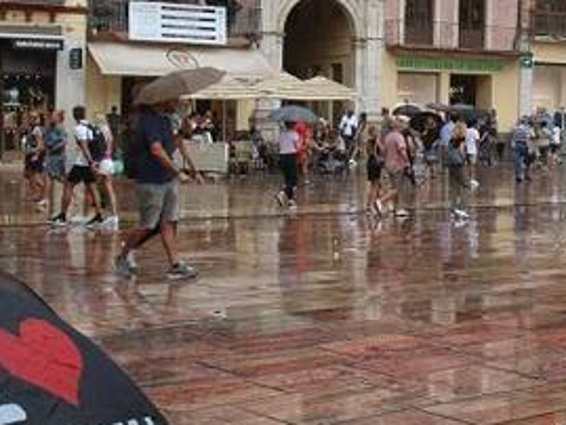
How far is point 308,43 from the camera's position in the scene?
41.3 meters

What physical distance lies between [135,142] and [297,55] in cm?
3002

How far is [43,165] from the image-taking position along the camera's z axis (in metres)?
22.5

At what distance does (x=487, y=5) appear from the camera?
40.8 meters

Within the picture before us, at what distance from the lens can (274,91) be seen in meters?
32.4

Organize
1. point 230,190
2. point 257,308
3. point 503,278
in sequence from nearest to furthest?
point 257,308
point 503,278
point 230,190

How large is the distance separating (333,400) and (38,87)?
27.0 m

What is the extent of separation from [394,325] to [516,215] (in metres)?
11.3

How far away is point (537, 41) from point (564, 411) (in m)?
35.6

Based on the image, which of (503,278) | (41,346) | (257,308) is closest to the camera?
(41,346)

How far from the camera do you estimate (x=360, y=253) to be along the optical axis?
15158 mm

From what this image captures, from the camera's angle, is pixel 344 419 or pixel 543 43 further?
pixel 543 43

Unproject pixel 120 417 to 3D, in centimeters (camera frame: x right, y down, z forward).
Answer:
(-26, 34, 237)

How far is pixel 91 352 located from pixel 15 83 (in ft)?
104

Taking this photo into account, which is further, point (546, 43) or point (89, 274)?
point (546, 43)

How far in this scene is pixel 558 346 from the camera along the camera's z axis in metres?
8.99

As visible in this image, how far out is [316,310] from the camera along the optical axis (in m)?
10.7

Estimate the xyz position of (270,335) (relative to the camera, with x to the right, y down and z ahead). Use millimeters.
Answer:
(-74, 834, 9487)

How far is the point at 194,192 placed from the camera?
2580 centimetres

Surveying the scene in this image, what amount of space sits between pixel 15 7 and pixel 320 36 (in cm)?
1102

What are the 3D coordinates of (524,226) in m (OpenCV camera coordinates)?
(3.38, 0.20, 18.94)

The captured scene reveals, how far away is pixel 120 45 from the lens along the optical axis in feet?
113

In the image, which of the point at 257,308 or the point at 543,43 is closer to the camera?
the point at 257,308
